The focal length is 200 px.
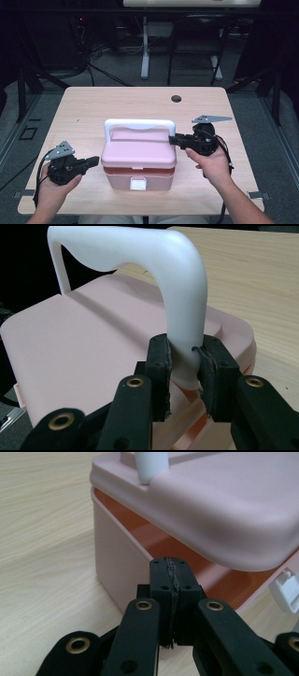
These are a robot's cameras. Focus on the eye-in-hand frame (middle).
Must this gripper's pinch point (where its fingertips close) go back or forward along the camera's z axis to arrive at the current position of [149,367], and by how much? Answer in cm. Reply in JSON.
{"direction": "back", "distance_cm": 3.6}

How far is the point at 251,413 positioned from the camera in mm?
56

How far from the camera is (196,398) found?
0.111m

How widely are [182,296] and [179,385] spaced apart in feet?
0.183

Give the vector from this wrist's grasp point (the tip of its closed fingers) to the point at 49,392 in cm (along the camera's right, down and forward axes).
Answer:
(-7.9, 2.7, 1.7)

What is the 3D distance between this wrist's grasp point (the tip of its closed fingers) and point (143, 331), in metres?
0.065

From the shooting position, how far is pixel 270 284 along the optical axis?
35.1 cm

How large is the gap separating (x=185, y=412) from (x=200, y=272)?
0.071 meters

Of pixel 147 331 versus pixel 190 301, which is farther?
pixel 147 331

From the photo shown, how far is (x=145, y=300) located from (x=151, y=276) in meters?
0.335

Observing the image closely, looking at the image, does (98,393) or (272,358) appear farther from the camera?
(272,358)

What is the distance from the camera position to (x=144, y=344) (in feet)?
0.530

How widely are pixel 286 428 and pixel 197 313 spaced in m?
0.052

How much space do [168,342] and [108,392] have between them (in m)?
0.051

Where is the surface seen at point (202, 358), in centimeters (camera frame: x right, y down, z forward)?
(2.3, 0.9, 8.7)

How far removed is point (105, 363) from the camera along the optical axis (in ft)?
0.496

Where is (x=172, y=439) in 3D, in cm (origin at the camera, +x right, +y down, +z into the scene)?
(1.2, 5.3, 10.5)

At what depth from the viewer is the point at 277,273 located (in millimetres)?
359

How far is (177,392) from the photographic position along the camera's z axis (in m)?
0.113

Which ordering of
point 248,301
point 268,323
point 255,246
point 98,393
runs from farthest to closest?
point 255,246 > point 248,301 > point 268,323 > point 98,393

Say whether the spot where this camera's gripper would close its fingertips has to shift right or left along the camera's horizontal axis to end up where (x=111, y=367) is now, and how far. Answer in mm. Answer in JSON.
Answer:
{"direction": "left", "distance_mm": 44}

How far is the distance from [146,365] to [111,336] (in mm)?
105

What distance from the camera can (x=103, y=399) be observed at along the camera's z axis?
0.380ft

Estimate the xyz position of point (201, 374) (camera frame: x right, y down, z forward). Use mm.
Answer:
(24, 17, 91)

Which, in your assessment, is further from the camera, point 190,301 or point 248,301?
point 248,301

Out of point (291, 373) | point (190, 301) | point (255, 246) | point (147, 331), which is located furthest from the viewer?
point (255, 246)

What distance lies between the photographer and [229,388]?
0.073 metres
